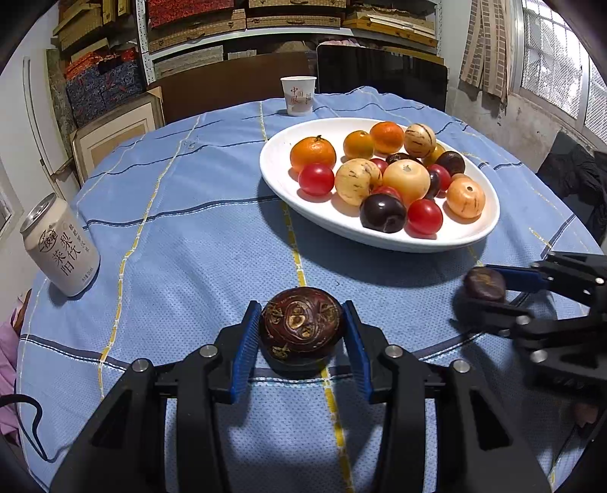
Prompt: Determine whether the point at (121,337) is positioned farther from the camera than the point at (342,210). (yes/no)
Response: No

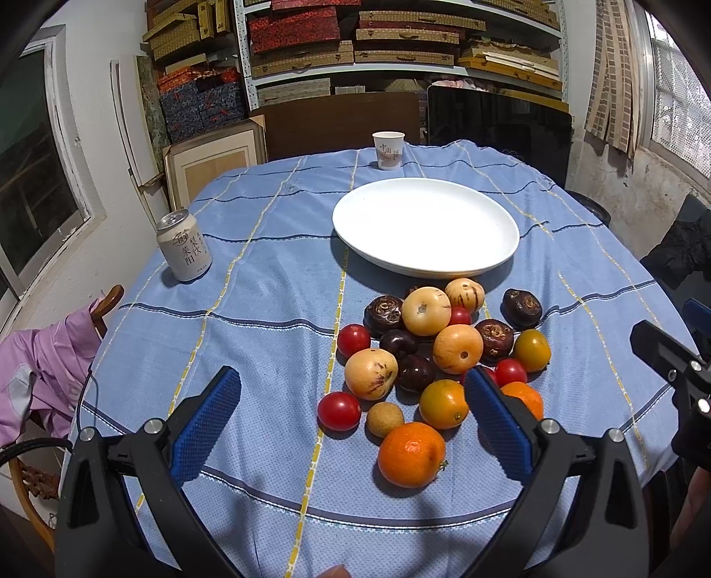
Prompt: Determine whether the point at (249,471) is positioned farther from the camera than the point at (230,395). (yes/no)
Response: Yes

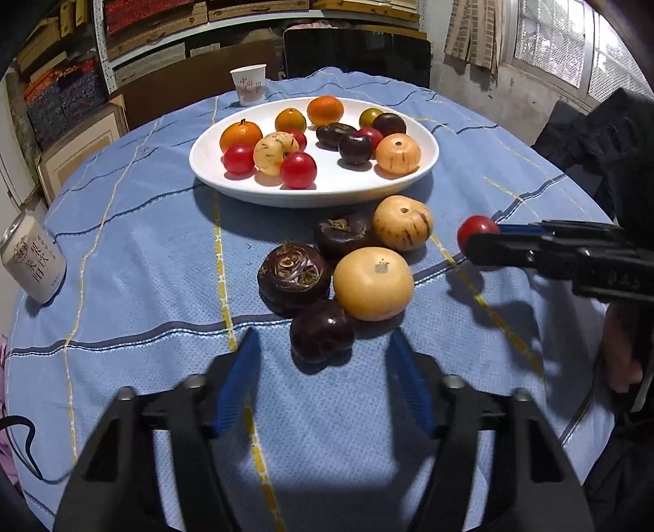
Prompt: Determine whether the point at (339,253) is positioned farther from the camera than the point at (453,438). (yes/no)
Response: Yes

